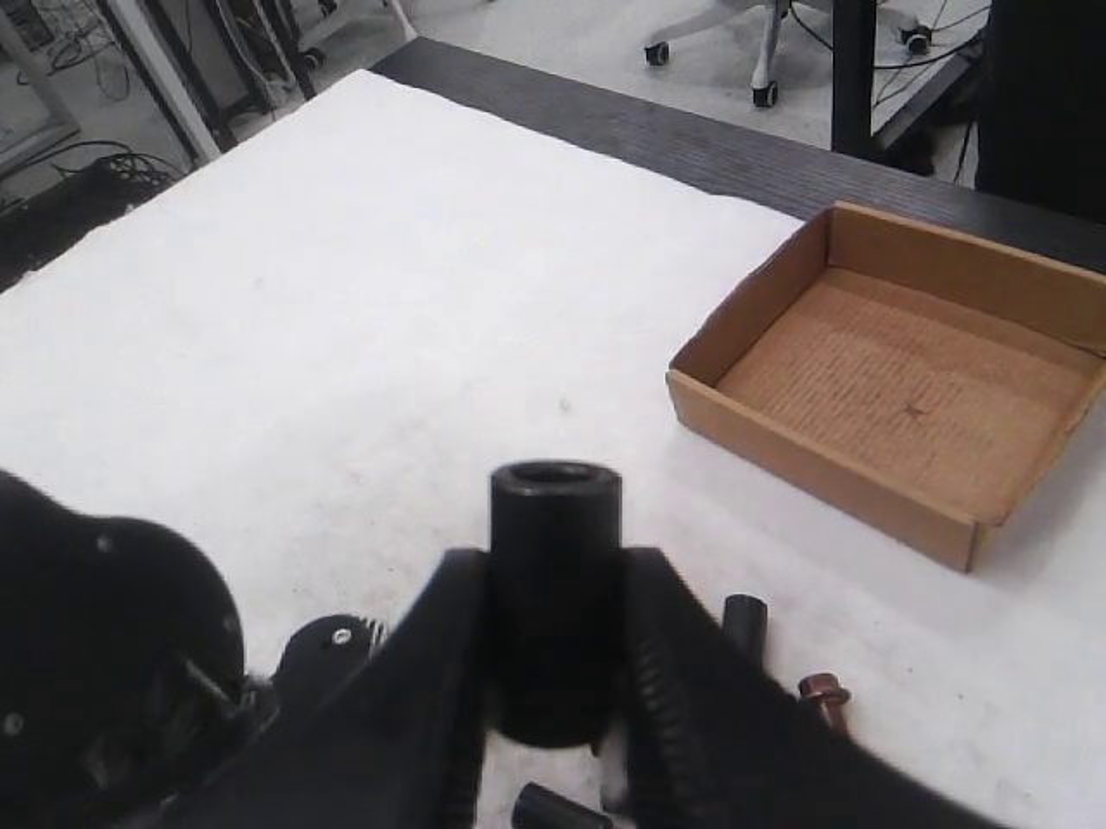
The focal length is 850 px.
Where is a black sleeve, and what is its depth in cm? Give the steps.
Location: (553, 520)
Edge pixels: (554, 460), (554, 746)
Span in pixels = 746 - 460 = 286 px
Actual span ~ 3.6 cm
Distance = focal length * actual span / span in pixels = 850 * 3.6 / 286 = 10.7 cm
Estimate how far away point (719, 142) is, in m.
0.61
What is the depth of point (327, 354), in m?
0.54
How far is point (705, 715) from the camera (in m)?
0.08
